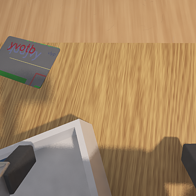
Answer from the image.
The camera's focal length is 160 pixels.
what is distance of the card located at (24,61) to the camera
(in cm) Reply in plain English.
From the viewpoint of this photo, the card located at (24,61) is 20.5 centimetres away.
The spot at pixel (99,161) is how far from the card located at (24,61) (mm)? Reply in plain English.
Between the card located at (24,61) and the spot at pixel (99,161), the distance is 150 millimetres.
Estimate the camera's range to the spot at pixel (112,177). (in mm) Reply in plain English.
The z-distance from the camera to the spot at pixel (112,177) is 134 millimetres.
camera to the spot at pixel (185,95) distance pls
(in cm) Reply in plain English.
Relative to the camera, the spot at pixel (185,95) sits at a depth of 13.5 centimetres.
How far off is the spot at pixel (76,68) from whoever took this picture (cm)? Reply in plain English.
Seen from the camera, the spot at pixel (76,68) lies at a depth of 18.0 centimetres.
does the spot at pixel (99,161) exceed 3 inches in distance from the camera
Yes.
